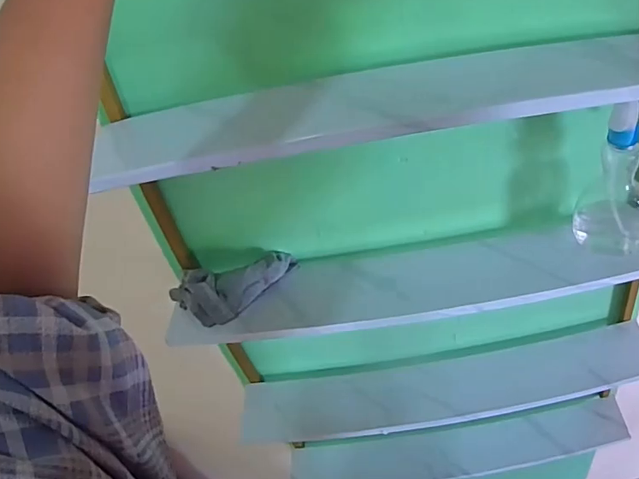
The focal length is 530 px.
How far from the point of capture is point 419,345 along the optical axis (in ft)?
2.546

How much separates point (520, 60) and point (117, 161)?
1.269 ft

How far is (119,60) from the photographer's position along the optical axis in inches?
20.09

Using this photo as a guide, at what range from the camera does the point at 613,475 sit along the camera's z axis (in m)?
1.172

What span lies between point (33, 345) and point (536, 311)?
0.703 m

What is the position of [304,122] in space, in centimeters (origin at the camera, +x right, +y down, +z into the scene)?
(-1.3, -9.7, 43.5)

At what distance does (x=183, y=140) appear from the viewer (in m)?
0.456

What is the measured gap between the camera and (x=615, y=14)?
17.07 inches

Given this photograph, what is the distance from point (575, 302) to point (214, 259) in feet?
1.721

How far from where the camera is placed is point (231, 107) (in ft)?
1.574

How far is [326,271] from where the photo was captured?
633 millimetres

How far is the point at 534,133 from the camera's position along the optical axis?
538mm

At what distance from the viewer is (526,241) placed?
23.20 inches

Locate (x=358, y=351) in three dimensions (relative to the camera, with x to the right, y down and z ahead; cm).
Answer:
(5.6, 17.1, 79.2)

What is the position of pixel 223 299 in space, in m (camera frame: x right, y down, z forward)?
(-0.109, 0.068, 0.585)
